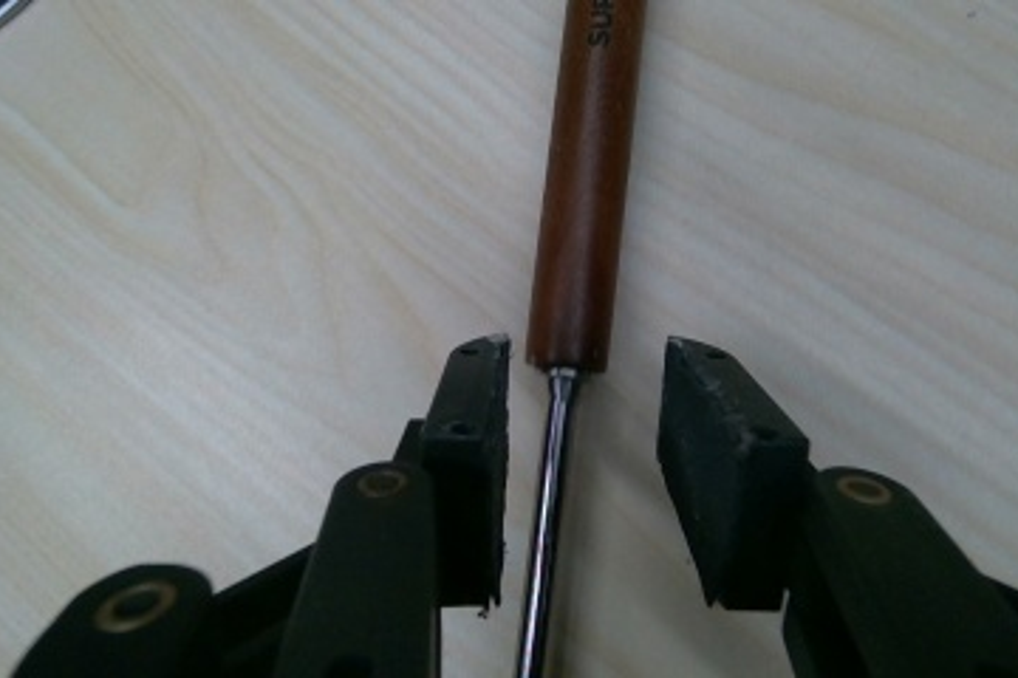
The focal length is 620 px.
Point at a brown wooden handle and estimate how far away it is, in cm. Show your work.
Pixel: (603, 35)
Opposite edges: (548, 179), (626, 188)
Apparent size = √((626 - 548)² + (188 - 179)²) = 79 px
Actual size ≈ 1.7 cm
Depth = focal length · actual size / apparent size = 620 · 1.7 / 79 = 13.3 cm
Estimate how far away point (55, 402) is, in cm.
15.0
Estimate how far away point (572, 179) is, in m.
0.130
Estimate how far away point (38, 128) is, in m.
0.158
